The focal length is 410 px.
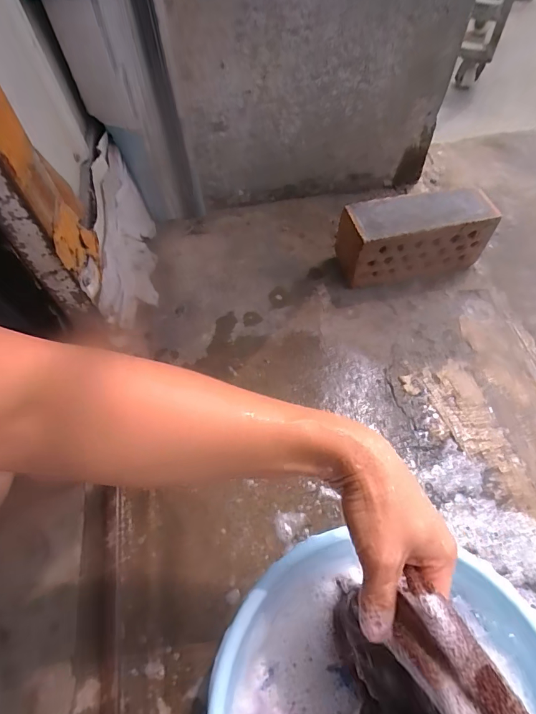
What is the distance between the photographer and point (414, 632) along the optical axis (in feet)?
0.782

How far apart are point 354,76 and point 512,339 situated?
46.2 centimetres

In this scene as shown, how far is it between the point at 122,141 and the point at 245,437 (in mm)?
575

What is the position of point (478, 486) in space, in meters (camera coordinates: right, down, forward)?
(0.258, 0.160, 0.502)

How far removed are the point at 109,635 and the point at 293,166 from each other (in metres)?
0.733

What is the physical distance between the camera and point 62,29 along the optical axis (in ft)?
1.663

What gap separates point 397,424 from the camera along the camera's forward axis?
0.539 meters

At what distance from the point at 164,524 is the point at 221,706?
20.5cm

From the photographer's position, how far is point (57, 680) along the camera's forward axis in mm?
410

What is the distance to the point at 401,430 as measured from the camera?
0.535m

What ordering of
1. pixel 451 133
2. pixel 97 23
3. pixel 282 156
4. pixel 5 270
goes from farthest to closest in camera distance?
pixel 451 133 > pixel 282 156 > pixel 97 23 > pixel 5 270

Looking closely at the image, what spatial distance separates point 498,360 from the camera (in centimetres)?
59.4

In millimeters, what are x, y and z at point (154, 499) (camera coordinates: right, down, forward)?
(-139, 176, 503)

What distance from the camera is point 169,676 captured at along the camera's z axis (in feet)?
1.334

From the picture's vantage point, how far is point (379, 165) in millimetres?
758

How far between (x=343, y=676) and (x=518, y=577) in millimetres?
229

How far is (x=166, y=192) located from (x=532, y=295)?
64.6 cm

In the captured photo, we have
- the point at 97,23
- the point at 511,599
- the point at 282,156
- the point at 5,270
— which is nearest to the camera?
the point at 511,599

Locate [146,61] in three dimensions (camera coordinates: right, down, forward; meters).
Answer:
(-0.162, -0.396, 0.547)

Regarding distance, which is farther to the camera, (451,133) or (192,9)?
(451,133)

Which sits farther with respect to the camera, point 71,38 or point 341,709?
point 71,38

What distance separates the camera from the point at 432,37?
58.9cm

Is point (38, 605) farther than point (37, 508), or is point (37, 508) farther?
point (37, 508)
